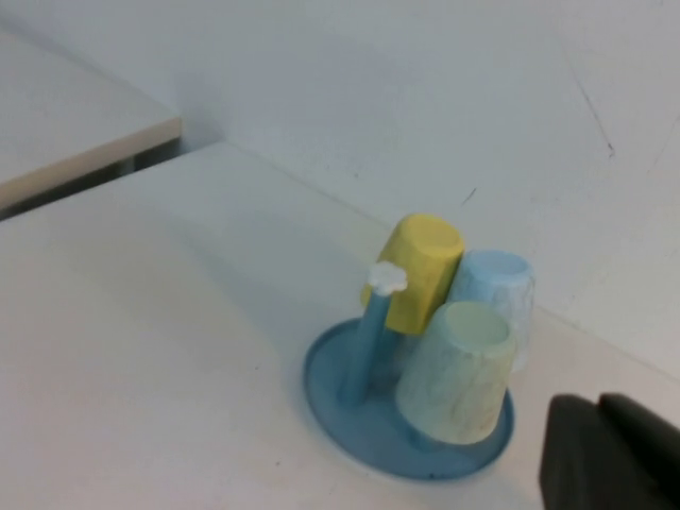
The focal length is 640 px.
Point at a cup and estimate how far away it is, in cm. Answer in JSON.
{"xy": [452, 385], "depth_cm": 43.3}
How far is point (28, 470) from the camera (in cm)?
44.2
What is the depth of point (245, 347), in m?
0.563
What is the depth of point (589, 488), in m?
0.088
